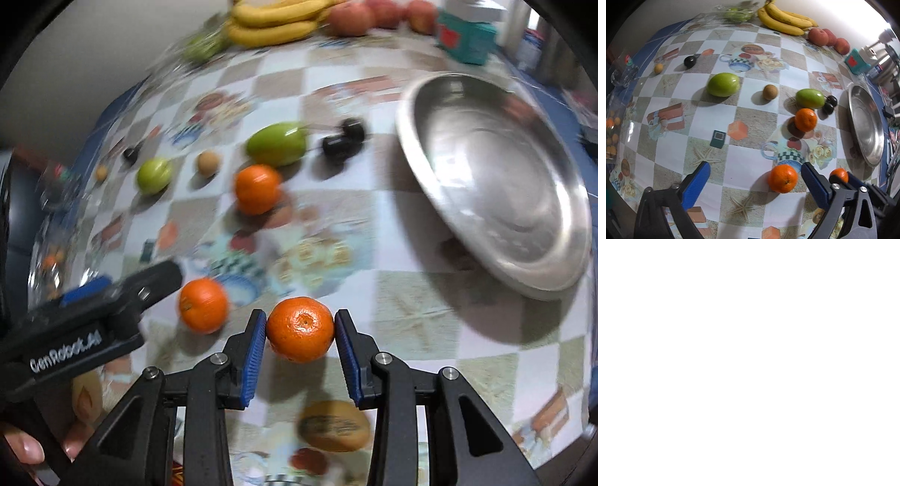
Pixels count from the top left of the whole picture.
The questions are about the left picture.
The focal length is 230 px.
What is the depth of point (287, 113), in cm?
20.1
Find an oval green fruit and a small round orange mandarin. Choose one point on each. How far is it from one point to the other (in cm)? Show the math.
Oval green fruit: pixel (277, 144), depth ≈ 15.9 cm
Small round orange mandarin: pixel (300, 329), depth ≈ 10.8 cm
Difference across the image ≈ 12.2 cm
Depth difference = 15.9 − 10.8 = 5.1 cm
Straight-line distance = √(difference across the image² + depth difference²) = √(12.2² + 5.1²) = 13.2 cm
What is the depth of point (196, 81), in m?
0.270
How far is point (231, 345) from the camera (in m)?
0.089
